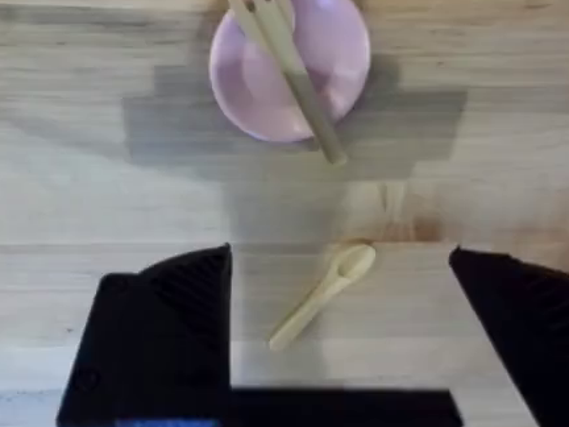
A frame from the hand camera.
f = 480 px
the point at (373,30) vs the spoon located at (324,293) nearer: the point at (373,30)
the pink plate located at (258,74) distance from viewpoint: 24.6 cm
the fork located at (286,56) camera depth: 24.1 cm
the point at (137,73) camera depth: 23.8 cm
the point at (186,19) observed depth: 22.8 cm
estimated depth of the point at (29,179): 25.8 cm
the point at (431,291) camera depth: 36.0 cm
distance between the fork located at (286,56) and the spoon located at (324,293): 16.7 cm
